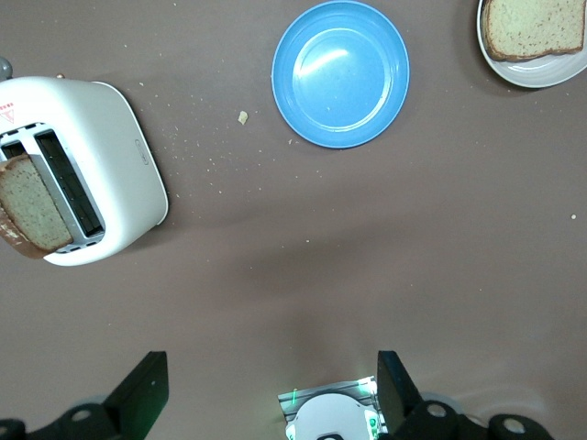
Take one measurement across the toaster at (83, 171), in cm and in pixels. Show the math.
Real span: about 21.2 cm
Edge pixels: (40, 77), (119, 251)
Span in the image = sqrt((119 - 40)^2 + (251 - 77)^2) = 191 px
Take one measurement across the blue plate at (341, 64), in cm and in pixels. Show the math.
Real span: about 19.8 cm
Edge pixels: (272, 74), (408, 74)
Span in the image = 408 - 272 = 136 px
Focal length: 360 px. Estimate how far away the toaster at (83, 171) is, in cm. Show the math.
Depth = focal length * real span / span in the image = 360 * 21.2 / 191 = 40.0 cm
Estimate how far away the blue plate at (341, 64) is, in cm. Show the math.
Depth = focal length * real span / span in the image = 360 * 19.8 / 136 = 52.4 cm
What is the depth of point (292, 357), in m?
0.68
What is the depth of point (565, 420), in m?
0.73
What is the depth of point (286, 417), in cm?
72.8
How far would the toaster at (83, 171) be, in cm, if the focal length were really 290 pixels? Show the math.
Depth = focal length * real span / span in the image = 290 * 21.2 / 191 = 32.2 cm
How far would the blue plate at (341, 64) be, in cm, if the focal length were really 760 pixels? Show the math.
Depth = focal length * real span / span in the image = 760 * 19.8 / 136 = 110.6 cm
